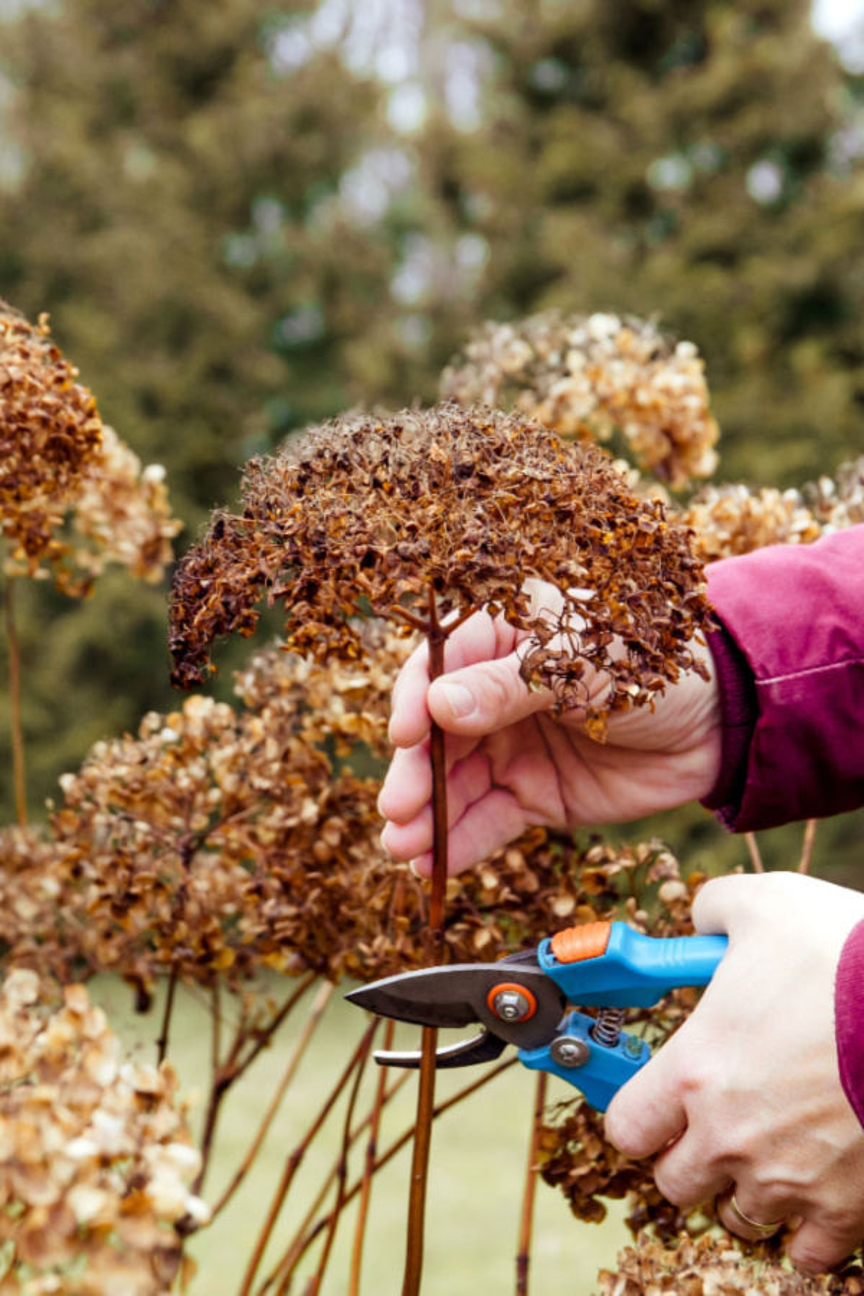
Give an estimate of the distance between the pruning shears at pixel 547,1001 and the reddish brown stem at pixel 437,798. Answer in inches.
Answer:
Somewhere around 4.4 inches.
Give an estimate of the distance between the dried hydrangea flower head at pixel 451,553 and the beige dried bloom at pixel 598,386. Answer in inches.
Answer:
Somewhere around 14.0 inches.
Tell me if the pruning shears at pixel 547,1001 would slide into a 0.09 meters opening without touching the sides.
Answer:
Yep.
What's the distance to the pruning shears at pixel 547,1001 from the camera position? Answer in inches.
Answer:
Estimated at 26.2 inches.
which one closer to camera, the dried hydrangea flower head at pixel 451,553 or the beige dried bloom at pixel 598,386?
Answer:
The closer one is the dried hydrangea flower head.
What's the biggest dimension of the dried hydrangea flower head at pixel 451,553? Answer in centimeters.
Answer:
It comes to about 16.4 centimeters.
